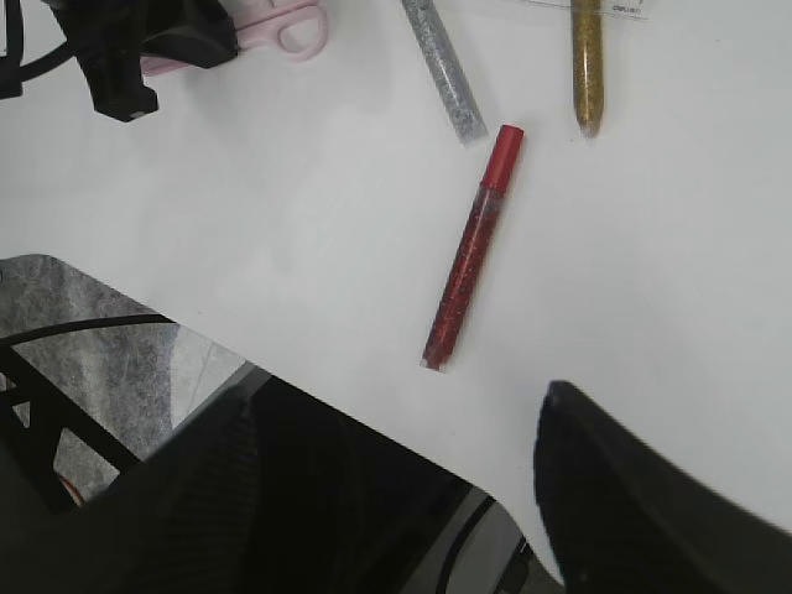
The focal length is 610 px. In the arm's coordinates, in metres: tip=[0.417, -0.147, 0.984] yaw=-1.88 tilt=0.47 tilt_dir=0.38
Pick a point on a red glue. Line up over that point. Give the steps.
Red glue: at (474, 248)
Spot straight below the gripper: (504, 295)
Gap right in the image ≈ -0.014 m
Gap up in the image ≈ 0.024 m
Image right, in the arm's axes = (cos(yaw), sin(yaw)) = (cos(-1.88), sin(-1.88)) = (-0.304, -0.953)
Image up, in the arm's axes = (-sin(yaw), cos(yaw)) = (0.953, -0.304)
Move = gap right · image right + gap up · image up = -0.014 · (-0.304, -0.953) + 0.024 · (0.953, -0.304) = (0.027, 0.006) m
Goal = tip + move = (0.417, -0.147) + (0.027, 0.006) = (0.444, -0.141) m
Length of the move = √(0.027² + 0.006²) = 0.028 m
Already lined up (within 0.02 m)? 0.028 ≥ 0.02, so no
